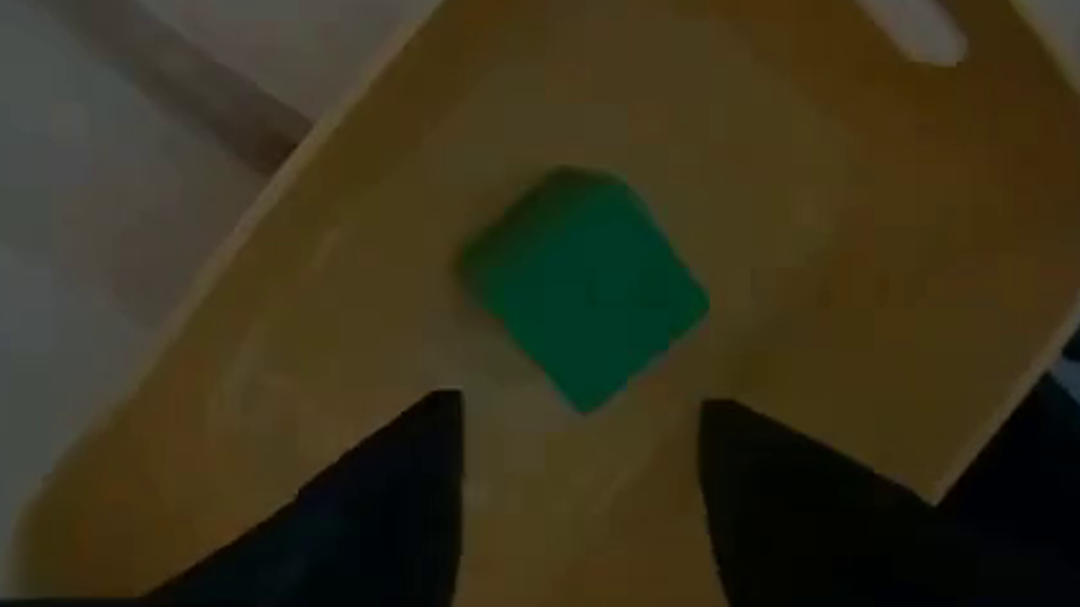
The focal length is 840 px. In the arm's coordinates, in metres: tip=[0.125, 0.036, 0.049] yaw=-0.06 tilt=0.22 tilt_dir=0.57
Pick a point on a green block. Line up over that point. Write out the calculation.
Green block: at (582, 284)
Where the gripper would land: (538, 348)
Offset right in the picture ≈ 0.007 m
Offset up in the picture ≈ 0.011 m
Picture right, in the arm's axes = (cos(yaw), sin(yaw)) = (cos(-0.06), sin(-0.06)) = (0.998, -0.060)
Picture up, in the arm's axes = (-sin(yaw), cos(yaw)) = (0.060, 0.998)
Move = offset right * picture right + offset up * picture up = 0.007 * (0.998, -0.060) + 0.011 * (0.060, 0.998) = (0.008, 0.011) m
New position = tip + move = (0.125, 0.036) + (0.008, 0.011) = (0.133, 0.047) m
Length of the move = sqrt(0.008^2 + 0.011^2) = 0.014 m
Already lined up (within 0.02 m)? 0.014 < 0.02, so yes
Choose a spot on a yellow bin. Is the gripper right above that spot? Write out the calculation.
Yellow bin: at (968, 153)
Where the gripper would land: (538, 348)
Offset right in the picture ≈ 0.075 m
Offset up in the picture ≈ 0.033 m
Picture right, in the arm's axes = (cos(yaw), sin(yaw)) = (cos(-0.06), sin(-0.06)) = (0.998, -0.060)
Picture up, in the arm's axes = (-sin(yaw), cos(yaw)) = (0.060, 0.998)
Move = offset right * picture right + offset up * picture up = 0.075 * (0.998, -0.060) + 0.033 * (0.060, 0.998) = (0.077, 0.028) m
New position = tip + move = (0.125, 0.036) + (0.077, 0.028) = (0.202, 0.064) m
Length of the move = sqrt(0.077^2 + 0.028^2) = 0.082 m
Lined up (within 0.02 m)? 0.082 >= 0.02, so no
